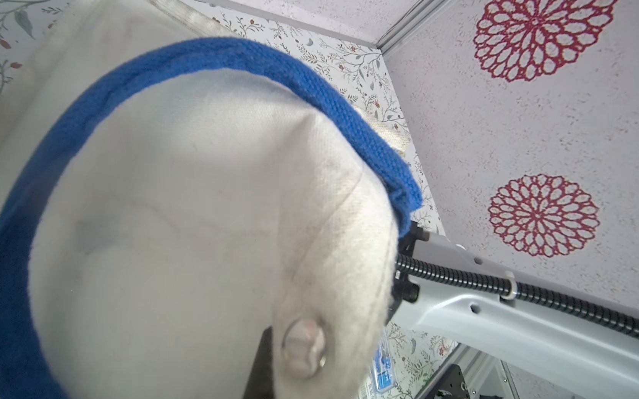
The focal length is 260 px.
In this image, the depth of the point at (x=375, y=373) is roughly 42.3 centimeters.
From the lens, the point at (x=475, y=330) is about 18.7 centimeters away.
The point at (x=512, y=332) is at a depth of 18.3 centimeters.
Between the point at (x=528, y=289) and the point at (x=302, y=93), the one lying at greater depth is the point at (x=528, y=289).
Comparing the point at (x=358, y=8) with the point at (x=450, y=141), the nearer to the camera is the point at (x=358, y=8).
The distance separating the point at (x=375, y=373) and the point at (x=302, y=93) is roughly 44.5 centimeters.
